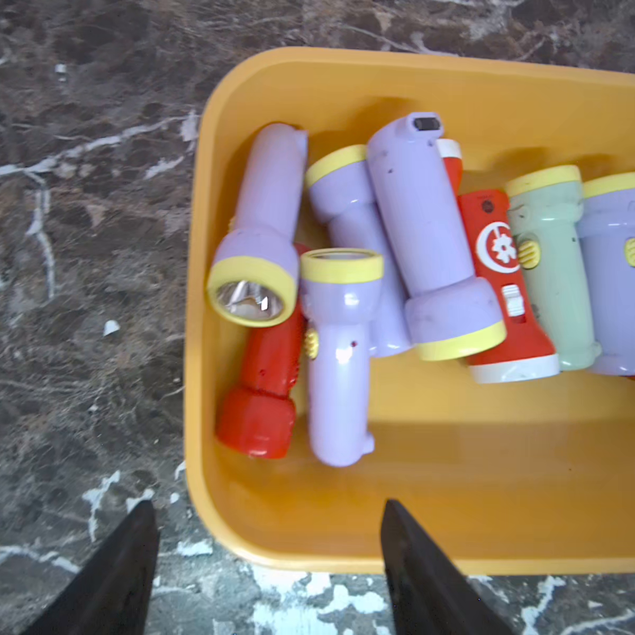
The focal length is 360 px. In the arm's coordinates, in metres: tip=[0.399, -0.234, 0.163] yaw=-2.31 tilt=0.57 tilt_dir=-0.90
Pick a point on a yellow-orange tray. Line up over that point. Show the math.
Yellow-orange tray: at (486, 71)
Going straight down, the gripper lands at: (252, 428)
Gap right in the image ≈ 0.124 m
Gap up in the image ≈ 0.180 m
Image right, in the arm's axes = (cos(yaw), sin(yaw)) = (cos(-2.31), sin(-2.31)) = (-0.674, -0.739)
Image up, in the arm's axes = (-sin(yaw), cos(yaw)) = (0.739, -0.674)
Move = gap right × image right + gap up × image up = 0.124 × (-0.674, -0.739) + 0.180 × (0.739, -0.674) = (0.049, -0.213) m
Target = tip + move = (0.399, -0.234) + (0.049, -0.213) = (0.448, -0.447) m
Length of the move = √(0.049² + (-0.213)²) = 0.219 m
Lined up already (within 0.02 m)? 0.219 ≥ 0.02, so no
